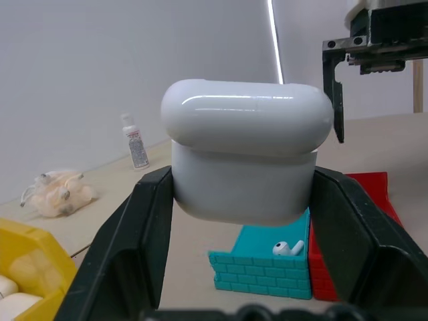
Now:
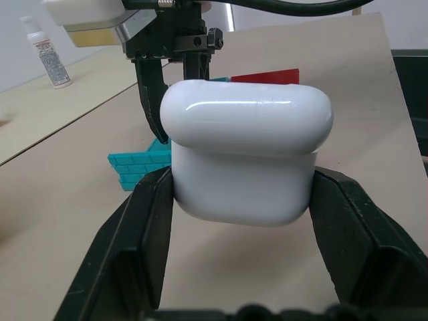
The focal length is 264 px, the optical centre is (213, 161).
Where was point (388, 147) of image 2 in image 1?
out of view
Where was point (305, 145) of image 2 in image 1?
on the gripper
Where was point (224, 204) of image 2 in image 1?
moved
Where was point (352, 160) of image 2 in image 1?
out of view
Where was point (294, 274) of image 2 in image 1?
out of view
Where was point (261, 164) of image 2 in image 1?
moved
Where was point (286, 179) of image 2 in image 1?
moved
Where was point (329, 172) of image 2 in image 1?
on the gripper
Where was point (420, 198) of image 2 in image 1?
out of view
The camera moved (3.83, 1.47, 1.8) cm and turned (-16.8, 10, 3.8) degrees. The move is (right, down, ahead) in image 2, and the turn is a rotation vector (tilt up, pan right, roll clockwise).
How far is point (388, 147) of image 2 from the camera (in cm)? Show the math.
Match in image 1: out of view, so can't triangulate
Depth ≈ 18.1 cm
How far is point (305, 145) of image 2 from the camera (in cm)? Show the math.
Match in image 1: it moves with the camera, so can't triangulate
Depth ≈ 7.0 cm
